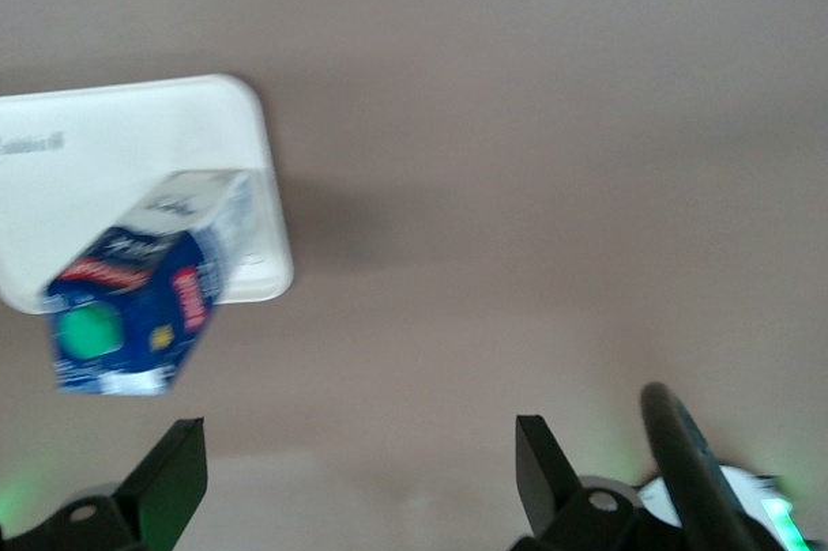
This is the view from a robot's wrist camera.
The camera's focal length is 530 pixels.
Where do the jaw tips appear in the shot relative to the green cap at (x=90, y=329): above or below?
below

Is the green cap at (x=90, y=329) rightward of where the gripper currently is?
no

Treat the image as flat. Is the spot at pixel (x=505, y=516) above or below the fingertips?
below

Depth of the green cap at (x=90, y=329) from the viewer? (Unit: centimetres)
about 30.5 cm

